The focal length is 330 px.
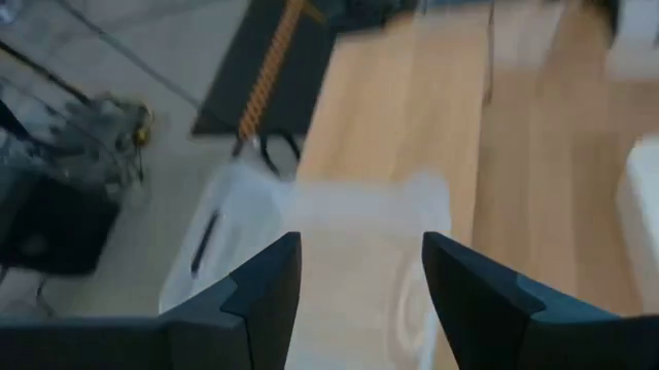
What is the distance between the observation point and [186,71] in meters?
2.270

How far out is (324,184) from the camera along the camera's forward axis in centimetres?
38.1

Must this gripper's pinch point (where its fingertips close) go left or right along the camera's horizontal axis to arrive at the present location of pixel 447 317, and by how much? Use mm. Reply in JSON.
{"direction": "right", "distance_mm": 20}

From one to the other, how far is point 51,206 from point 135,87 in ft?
3.980

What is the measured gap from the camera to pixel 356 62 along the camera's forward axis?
1.479 feet

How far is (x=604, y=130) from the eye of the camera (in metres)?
0.427

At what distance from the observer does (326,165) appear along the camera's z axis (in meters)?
0.391

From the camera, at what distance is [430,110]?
37.0 centimetres

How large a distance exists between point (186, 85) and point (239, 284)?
7.944 ft

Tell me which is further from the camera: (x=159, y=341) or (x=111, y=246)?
(x=111, y=246)

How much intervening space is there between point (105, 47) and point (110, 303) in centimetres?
256.6

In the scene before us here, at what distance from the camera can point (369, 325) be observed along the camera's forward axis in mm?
295

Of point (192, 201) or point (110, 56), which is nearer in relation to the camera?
point (192, 201)

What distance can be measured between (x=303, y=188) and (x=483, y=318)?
32.8 cm

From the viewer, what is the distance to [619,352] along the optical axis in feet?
0.132

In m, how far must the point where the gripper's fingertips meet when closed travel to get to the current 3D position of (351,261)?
0.224

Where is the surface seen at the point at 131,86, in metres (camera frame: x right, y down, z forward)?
(-1.541, -0.779, 2.534)

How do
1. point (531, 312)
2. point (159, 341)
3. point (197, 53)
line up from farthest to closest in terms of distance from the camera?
point (197, 53)
point (531, 312)
point (159, 341)

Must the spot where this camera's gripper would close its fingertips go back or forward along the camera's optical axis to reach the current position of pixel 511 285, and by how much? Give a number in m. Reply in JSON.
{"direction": "back", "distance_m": 0.043}

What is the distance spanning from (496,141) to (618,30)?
0.213 m

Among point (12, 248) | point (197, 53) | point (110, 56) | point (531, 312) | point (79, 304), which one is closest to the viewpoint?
point (531, 312)

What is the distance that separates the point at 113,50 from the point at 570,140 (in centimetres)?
359.7

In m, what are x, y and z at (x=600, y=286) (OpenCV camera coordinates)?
(0.292, 0.107, 0.358)

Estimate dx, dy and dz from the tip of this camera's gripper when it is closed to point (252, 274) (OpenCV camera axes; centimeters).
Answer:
(-2.8, 0.0, -3.6)

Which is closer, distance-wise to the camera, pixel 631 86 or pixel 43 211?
pixel 631 86

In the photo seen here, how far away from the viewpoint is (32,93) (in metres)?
2.708

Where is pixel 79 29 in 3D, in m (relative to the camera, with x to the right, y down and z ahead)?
(-2.572, -1.622, 3.358)
